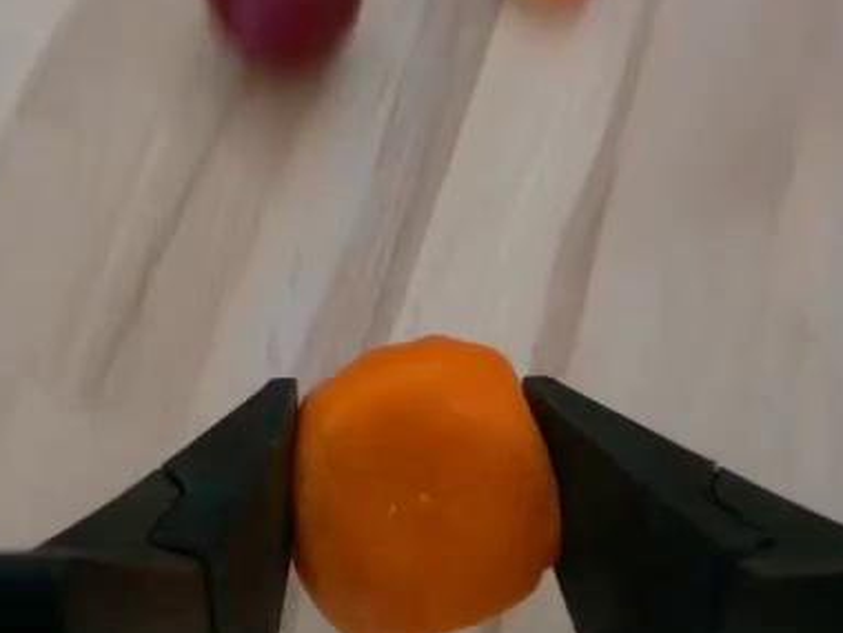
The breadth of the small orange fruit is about 33 millimeters.
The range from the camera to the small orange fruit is 89 millimeters.
